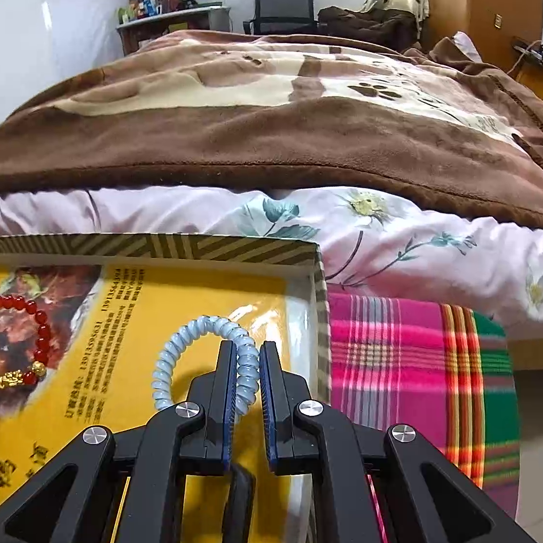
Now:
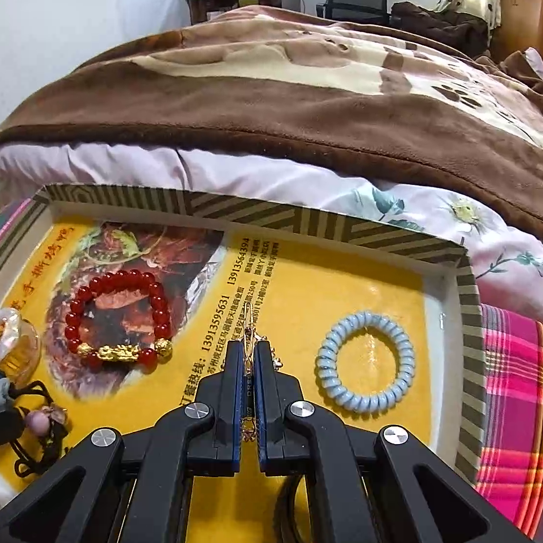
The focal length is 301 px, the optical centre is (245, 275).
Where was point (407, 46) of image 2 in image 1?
[331, 50]
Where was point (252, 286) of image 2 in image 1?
[120, 311]
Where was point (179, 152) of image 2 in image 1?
[90, 192]
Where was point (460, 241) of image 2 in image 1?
[358, 235]
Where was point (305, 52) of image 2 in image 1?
[218, 73]
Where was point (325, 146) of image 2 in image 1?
[221, 166]
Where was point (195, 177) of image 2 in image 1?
[101, 215]
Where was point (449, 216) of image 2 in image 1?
[347, 212]
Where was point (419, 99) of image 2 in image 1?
[329, 101]
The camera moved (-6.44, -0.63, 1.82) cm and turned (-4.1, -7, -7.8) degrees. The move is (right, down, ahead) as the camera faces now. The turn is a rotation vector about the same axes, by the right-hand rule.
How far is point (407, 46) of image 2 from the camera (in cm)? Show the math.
In image 1: (331, 50)
Lens distortion: too large to triangulate
Depth by eye ≈ 86.0 cm
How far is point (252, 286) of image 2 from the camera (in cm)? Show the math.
In image 1: (120, 311)
Lens distortion: too large to triangulate
Depth by eye ≈ 17.7 cm
